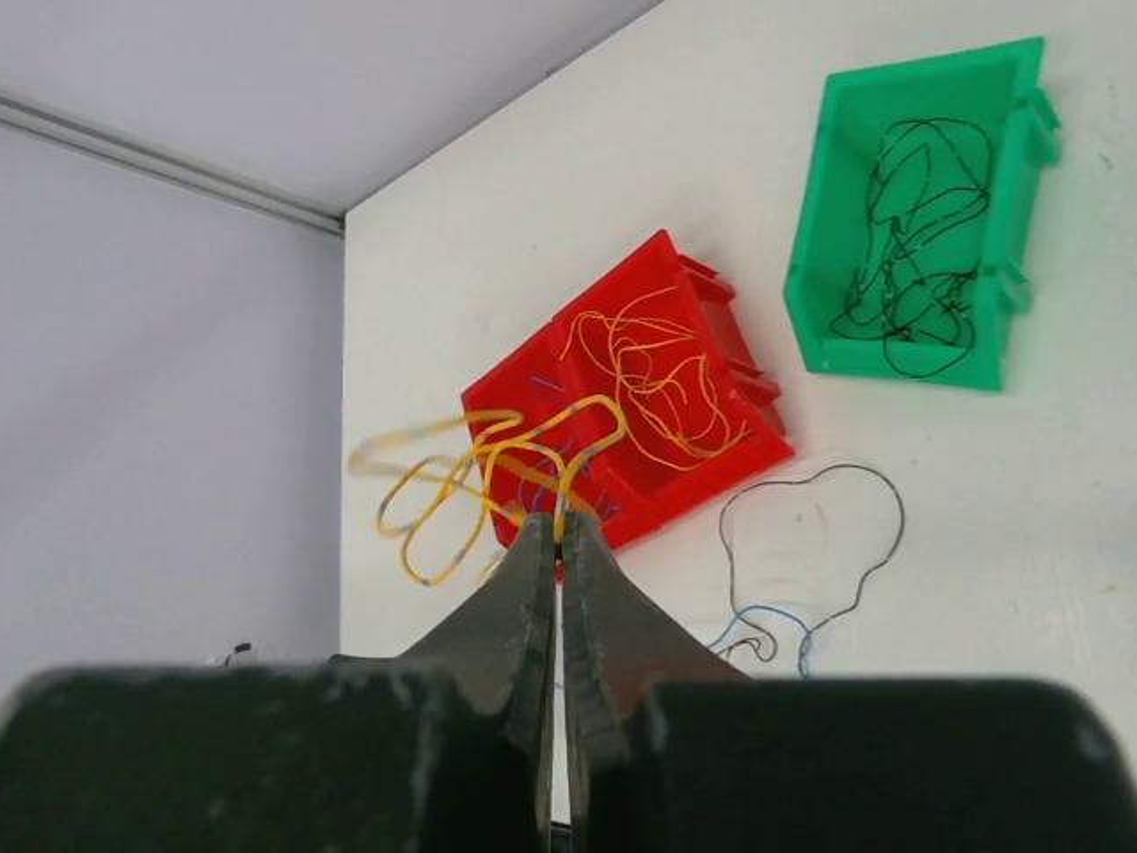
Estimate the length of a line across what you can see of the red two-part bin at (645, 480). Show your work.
True size ≈ 18.5 cm
Opposite edges: (565, 306), (716, 495)
Size in the image = √((716 − 565)² + (495 − 306)²) = 242 px
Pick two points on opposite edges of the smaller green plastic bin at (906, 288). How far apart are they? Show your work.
True size ≈ 18.3 cm
Opposite edges: (892, 377), (955, 54)
Size in the image = √((955 − 892)² + (377 − 54)²) = 329 px
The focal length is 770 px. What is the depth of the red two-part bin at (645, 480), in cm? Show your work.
Distance from the camera = focal length × true size ÷ size in the image = 770 × 18.5 ÷ 242 = 58.9 cm
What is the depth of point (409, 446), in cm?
85.5
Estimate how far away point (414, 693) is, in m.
0.033
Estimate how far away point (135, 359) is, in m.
0.853
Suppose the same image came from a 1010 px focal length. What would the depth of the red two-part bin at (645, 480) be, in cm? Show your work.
Distance from the camera = focal length × true size ÷ size in the image = 1010 × 18.5 ÷ 242 = 77.2 cm
